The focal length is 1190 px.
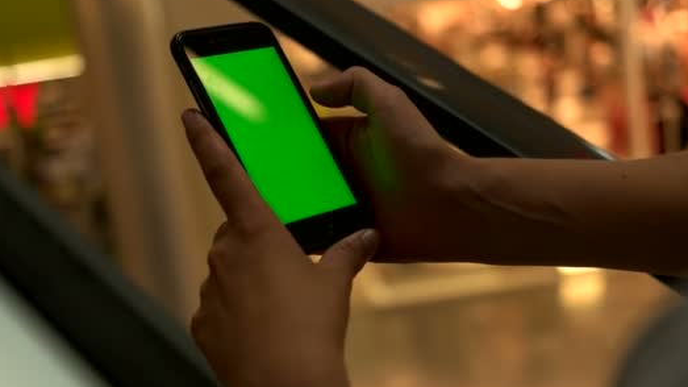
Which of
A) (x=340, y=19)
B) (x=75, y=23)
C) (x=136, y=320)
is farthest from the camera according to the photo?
(x=75, y=23)

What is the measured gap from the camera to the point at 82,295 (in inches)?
51.3

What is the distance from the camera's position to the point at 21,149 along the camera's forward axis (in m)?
4.51

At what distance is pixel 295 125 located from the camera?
968mm

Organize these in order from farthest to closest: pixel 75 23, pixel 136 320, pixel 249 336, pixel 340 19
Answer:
1. pixel 75 23
2. pixel 136 320
3. pixel 340 19
4. pixel 249 336

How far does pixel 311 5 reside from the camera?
40.9 inches

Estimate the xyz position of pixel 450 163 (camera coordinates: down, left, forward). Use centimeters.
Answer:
(-2, -8, 94)

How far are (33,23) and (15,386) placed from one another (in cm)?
336

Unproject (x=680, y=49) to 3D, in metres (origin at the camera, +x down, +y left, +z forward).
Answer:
(-0.51, -1.19, 4.21)

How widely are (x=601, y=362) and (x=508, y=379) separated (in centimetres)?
34

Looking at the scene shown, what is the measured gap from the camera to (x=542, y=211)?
90 cm

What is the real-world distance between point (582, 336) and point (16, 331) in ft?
10.4

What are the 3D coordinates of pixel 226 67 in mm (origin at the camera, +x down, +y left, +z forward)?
(-101, 94, 959)

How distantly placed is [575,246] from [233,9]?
2.75m

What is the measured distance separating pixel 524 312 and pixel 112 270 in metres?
3.18

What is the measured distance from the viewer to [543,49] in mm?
4282

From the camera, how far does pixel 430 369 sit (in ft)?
13.2

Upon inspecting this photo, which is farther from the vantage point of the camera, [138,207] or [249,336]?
[138,207]

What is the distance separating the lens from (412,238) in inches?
36.6

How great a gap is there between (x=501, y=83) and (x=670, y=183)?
348 centimetres

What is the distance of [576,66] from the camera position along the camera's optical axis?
167 inches

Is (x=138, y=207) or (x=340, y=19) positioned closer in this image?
(x=340, y=19)
